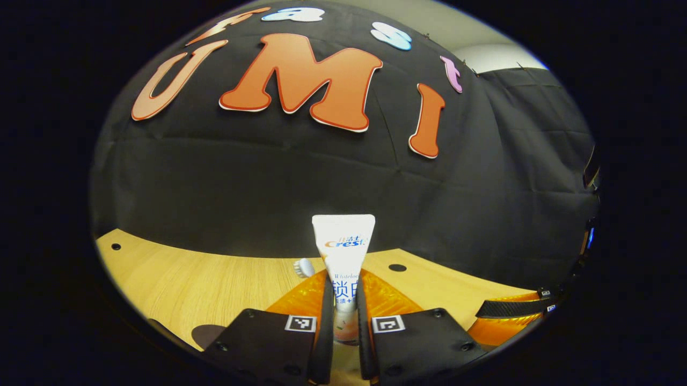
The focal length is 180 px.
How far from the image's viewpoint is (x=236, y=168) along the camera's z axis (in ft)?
1.075

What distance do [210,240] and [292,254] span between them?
240mm

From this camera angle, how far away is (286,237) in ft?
1.406

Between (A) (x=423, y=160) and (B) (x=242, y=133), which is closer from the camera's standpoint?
(B) (x=242, y=133)

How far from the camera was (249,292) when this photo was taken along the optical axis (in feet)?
0.866

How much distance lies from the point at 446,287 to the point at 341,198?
1.412 feet

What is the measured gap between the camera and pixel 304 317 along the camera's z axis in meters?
0.064

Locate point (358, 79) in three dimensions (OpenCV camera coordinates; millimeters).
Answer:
(41, -368, 370)

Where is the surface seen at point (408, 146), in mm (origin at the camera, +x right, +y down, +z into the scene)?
(210, -183, 505)

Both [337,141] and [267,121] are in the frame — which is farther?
[337,141]

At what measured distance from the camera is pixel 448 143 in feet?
1.883

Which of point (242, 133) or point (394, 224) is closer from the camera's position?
point (242, 133)

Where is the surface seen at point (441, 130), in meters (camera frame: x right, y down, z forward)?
(0.384, -0.295, 0.544)

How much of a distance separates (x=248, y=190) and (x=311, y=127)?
0.734 ft

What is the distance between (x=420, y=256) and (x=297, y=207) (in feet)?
1.816

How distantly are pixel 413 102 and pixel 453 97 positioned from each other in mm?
329

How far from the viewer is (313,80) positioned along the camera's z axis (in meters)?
0.329

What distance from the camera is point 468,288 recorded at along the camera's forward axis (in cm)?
33.9

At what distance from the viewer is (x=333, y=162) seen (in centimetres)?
42.2

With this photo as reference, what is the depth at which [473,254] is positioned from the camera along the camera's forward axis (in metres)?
0.651

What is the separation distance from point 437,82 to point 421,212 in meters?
0.637
